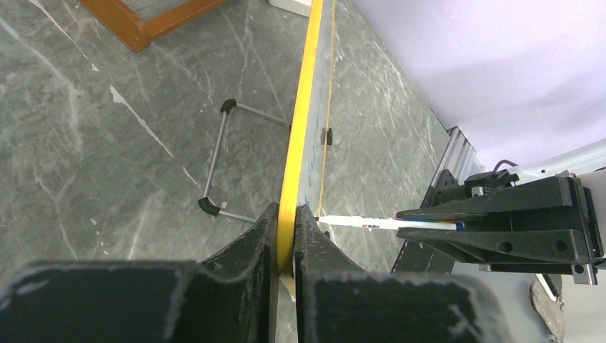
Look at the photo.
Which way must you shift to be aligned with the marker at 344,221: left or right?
right

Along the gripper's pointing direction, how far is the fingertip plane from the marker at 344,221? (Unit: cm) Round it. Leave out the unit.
6

